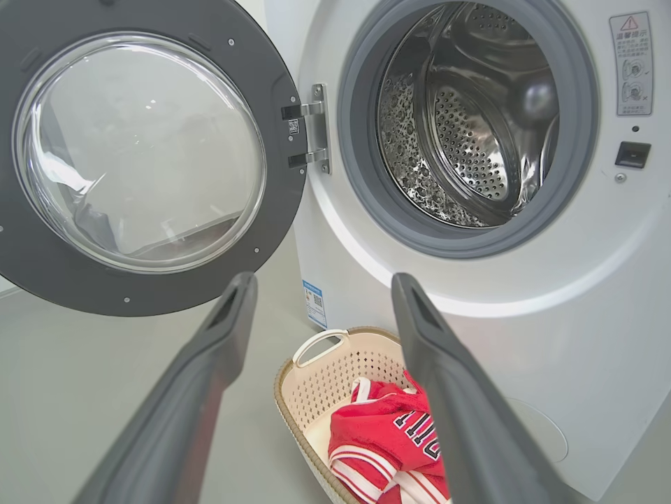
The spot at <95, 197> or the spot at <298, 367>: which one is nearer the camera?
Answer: the spot at <95, 197>
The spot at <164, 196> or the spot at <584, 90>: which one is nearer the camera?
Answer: the spot at <584, 90>
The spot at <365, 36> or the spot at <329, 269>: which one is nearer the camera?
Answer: the spot at <365, 36>
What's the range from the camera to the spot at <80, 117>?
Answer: ~37.0 centimetres
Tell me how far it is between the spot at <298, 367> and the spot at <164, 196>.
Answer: ~32.5 centimetres
